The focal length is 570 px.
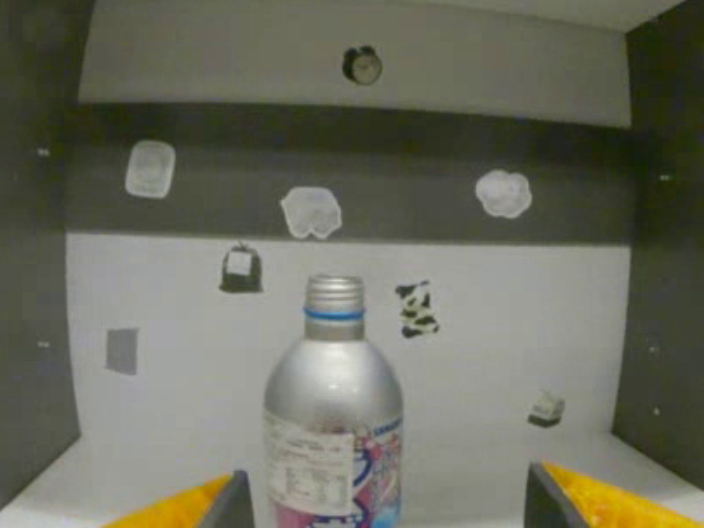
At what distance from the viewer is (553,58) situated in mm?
426

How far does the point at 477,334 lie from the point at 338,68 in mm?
267

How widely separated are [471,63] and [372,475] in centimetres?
36.4

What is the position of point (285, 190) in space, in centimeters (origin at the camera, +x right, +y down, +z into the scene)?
(-5.1, -6.3, 41.8)

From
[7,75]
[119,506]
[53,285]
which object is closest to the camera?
[7,75]

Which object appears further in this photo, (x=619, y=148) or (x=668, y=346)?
(x=619, y=148)

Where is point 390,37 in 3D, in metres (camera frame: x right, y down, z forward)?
(0.028, -0.207, 0.412)

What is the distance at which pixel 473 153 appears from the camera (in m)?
0.43

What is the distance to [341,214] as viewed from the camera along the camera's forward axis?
0.42 metres

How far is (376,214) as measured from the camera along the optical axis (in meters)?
0.43

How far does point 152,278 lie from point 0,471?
0.21 meters

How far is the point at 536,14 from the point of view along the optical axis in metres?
0.41

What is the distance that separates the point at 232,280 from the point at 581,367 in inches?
12.16

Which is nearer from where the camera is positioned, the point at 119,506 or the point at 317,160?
the point at 119,506

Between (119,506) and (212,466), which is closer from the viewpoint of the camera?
(119,506)

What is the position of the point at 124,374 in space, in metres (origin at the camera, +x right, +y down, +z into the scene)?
(-0.188, 0.105, 0.424)

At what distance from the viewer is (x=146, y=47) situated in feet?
1.29

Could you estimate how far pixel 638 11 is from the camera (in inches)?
14.91

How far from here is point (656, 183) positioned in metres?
0.41

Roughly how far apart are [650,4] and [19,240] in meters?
0.52

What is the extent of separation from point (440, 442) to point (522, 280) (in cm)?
17.1

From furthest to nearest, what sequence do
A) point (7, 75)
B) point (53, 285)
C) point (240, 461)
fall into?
point (240, 461) → point (53, 285) → point (7, 75)

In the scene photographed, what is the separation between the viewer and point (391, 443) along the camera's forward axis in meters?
0.22
